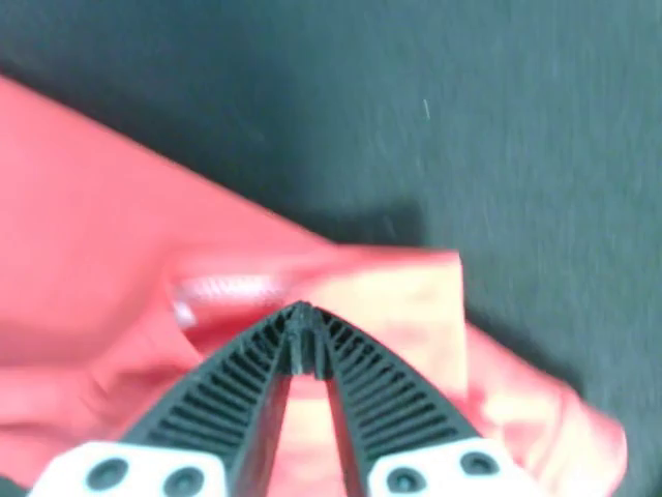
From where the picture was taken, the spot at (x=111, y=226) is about 17 centimeters away.
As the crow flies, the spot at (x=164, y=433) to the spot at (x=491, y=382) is 11 centimeters.
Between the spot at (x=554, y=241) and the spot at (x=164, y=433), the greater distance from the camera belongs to the spot at (x=554, y=241).
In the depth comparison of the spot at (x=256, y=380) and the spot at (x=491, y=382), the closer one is the spot at (x=256, y=380).
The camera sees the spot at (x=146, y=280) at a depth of 17 centimeters.
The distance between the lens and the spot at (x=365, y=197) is 18 centimeters.
